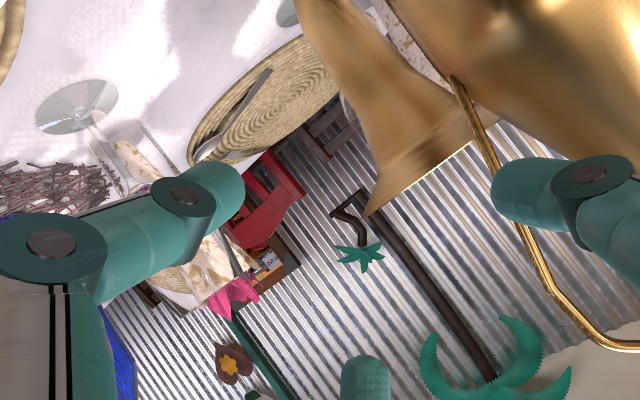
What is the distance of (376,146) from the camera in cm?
28.9

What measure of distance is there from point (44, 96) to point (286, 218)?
175.3 cm

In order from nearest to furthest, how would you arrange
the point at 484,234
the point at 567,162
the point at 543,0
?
the point at 567,162, the point at 543,0, the point at 484,234

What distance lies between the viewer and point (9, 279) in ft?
0.216

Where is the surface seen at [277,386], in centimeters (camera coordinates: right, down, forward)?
(-23.4, 102.5, 229.5)

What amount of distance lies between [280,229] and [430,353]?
90.2 centimetres

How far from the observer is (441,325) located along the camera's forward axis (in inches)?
73.75

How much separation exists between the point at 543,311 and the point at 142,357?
2457mm

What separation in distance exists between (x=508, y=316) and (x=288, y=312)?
108.2 centimetres

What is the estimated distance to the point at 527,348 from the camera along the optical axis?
1635 millimetres

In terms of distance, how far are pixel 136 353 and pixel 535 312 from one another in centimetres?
245.8

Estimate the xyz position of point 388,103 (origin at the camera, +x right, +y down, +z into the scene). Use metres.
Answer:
(0.045, -0.064, 0.277)

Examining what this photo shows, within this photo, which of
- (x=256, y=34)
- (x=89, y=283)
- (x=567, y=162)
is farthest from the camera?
(x=256, y=34)

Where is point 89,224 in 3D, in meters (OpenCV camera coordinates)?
(-0.045, 0.005, 0.082)

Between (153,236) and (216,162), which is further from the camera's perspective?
(216,162)

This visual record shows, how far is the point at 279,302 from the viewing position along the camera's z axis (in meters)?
2.225

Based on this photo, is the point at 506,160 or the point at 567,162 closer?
the point at 567,162

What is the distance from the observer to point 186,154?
616 millimetres

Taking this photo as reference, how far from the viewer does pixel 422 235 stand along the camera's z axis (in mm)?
1795

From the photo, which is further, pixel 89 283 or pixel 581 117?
pixel 581 117

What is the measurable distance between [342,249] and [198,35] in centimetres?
152.0

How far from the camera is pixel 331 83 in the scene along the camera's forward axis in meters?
0.766

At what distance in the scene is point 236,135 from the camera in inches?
26.50
